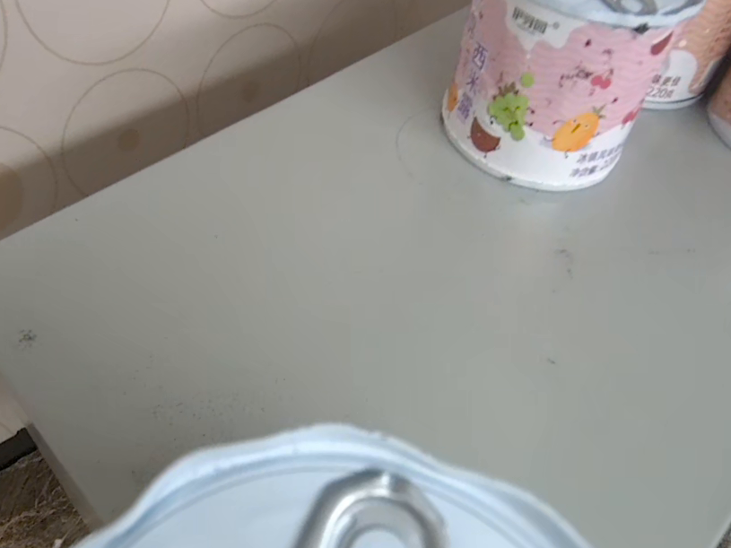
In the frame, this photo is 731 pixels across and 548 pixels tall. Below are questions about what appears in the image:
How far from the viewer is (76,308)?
0.580ft

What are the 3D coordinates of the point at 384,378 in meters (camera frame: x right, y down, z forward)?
(0.005, 0.029, 0.177)

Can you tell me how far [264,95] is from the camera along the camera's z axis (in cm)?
52.9

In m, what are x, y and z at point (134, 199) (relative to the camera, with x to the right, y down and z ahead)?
(-0.082, -0.023, 0.210)

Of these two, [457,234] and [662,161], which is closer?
[457,234]

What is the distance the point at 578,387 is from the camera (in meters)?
0.18

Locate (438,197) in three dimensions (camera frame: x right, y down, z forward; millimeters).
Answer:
(26, -25, 232)

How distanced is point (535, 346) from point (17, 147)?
365 mm

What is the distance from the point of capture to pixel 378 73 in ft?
0.92

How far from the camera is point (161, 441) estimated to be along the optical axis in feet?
0.50

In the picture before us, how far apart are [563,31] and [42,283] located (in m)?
0.18

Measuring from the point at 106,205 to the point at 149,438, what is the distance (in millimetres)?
87

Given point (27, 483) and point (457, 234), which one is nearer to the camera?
point (457, 234)

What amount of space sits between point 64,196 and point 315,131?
28.3 centimetres

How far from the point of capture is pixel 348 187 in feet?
0.75

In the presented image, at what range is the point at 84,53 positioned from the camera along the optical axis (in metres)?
0.40

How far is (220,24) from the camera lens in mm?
457

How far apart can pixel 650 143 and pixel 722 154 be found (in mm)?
30

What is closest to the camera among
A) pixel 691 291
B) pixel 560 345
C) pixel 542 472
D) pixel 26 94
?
pixel 542 472

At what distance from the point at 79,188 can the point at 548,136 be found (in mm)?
357

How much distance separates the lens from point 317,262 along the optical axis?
0.20m

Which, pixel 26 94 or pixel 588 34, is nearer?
pixel 588 34

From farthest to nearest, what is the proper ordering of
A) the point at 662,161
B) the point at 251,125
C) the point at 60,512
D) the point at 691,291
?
the point at 60,512 → the point at 662,161 → the point at 251,125 → the point at 691,291
